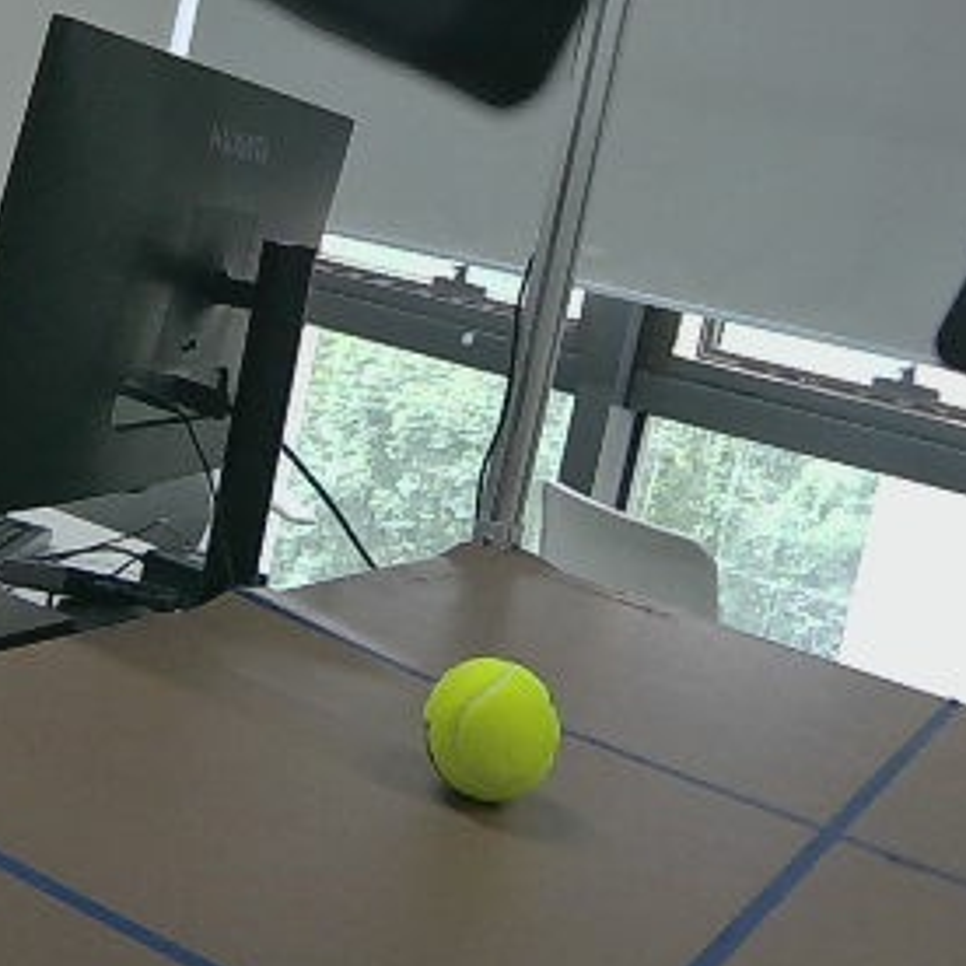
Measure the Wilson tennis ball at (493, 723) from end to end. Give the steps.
True size ~ 6.7 cm
Endpoints: (493, 659), (493, 803)
Apparent size = 803 - 659 = 144 px
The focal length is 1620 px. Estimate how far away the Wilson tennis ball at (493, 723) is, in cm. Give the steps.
Depth = focal length * true size / apparent size = 1620 * 6.7 / 144 = 75.4 cm
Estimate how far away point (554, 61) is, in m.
0.165
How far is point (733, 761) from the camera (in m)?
0.951
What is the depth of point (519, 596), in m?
1.236
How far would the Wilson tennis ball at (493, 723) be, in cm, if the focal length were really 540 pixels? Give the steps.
Depth = focal length * true size / apparent size = 540 * 6.7 / 144 = 25.1 cm
